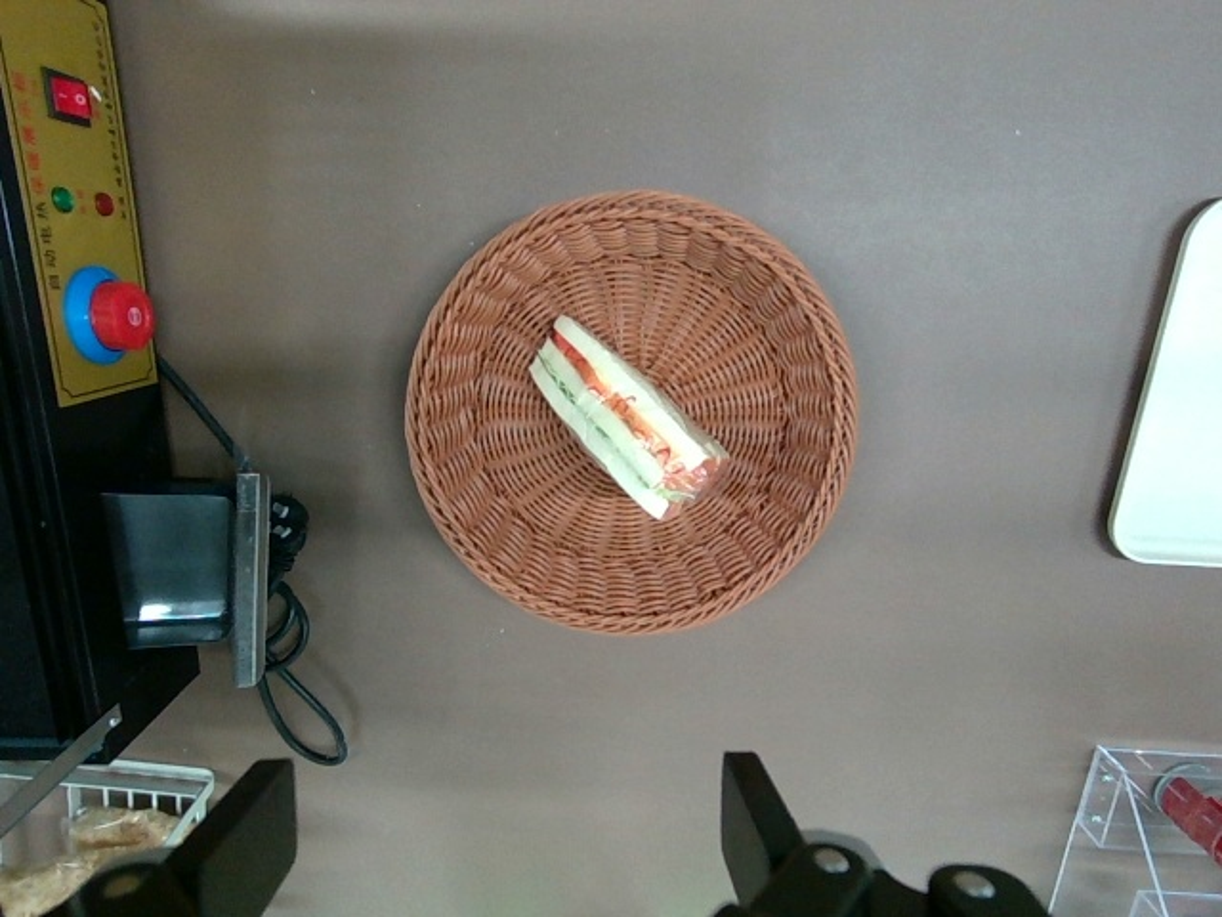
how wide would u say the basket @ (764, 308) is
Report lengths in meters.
Best guess: 0.292 meters.
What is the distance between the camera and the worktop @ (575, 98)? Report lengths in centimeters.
Its depth is about 48.0 centimeters.
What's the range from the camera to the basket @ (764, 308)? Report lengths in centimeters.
Looks like 49.1 centimeters.
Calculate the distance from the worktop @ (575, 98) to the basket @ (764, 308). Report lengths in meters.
It comes to 0.184 meters.
